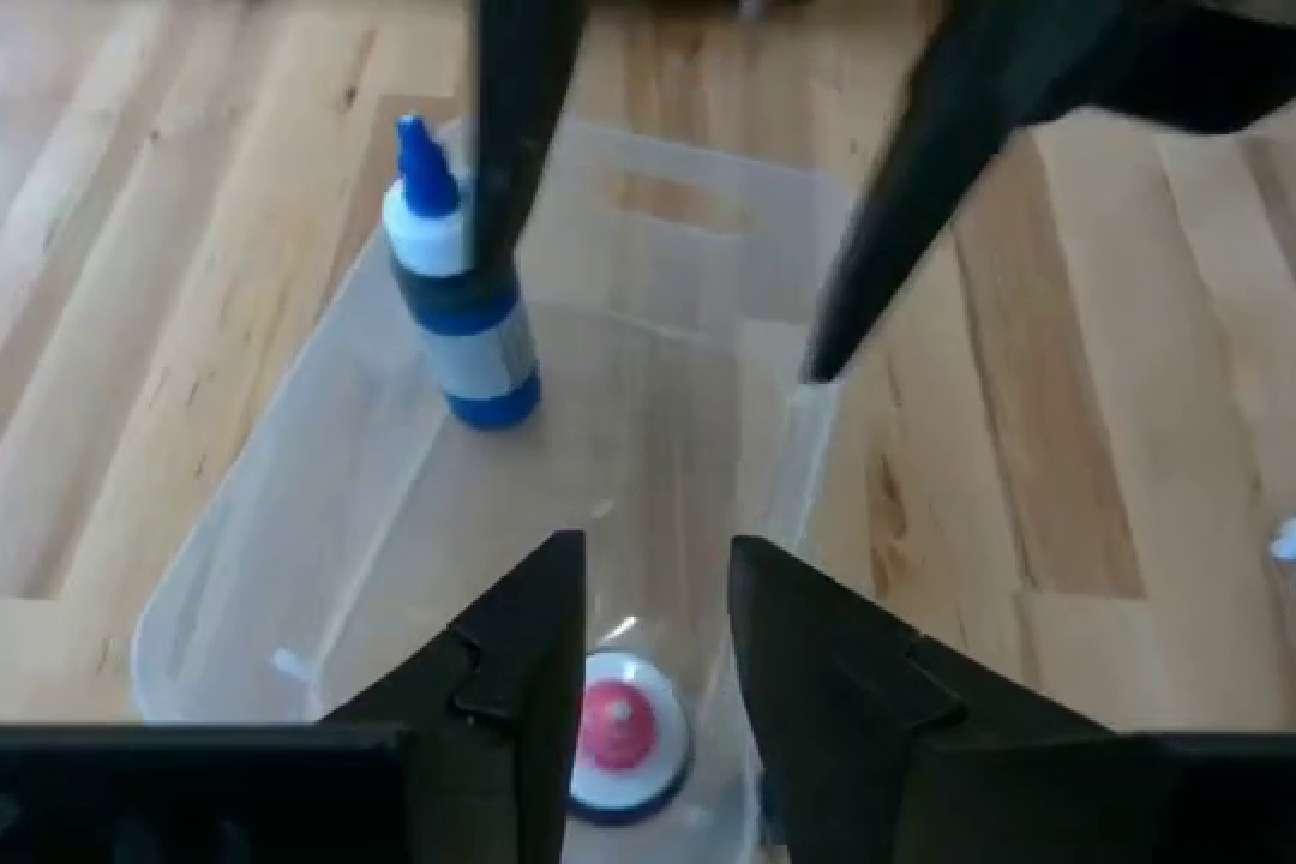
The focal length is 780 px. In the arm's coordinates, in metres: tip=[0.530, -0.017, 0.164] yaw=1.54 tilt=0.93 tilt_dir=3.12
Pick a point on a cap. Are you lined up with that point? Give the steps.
Cap: pixel (625, 718)
Where the gripper would land, going straight down: (646, 763)
Offset right in the picture ≈ -0.005 m
Offset up in the picture ≈ 0.013 m
Picture right, in the arm's axes = (cos(yaw), sin(yaw)) = (cos(1.54), sin(1.54)) = (0.031, 1.000)
Picture up, in the arm's axes = (-sin(yaw), cos(yaw)) = (-1.000, 0.031)
Move = offset right × picture right + offset up × picture up = -0.005 × (0.031, 1.000) + 0.013 × (-1.000, 0.031) = (-0.013, -0.005) m
New position = tip + move = (0.530, -0.017) + (-0.013, -0.005) = (0.517, -0.022) m
Length of the move = √((-0.013)² + (-0.005)²) = 0.014 m
Lined up (within 0.02 m)? 0.014 < 0.02, so yes
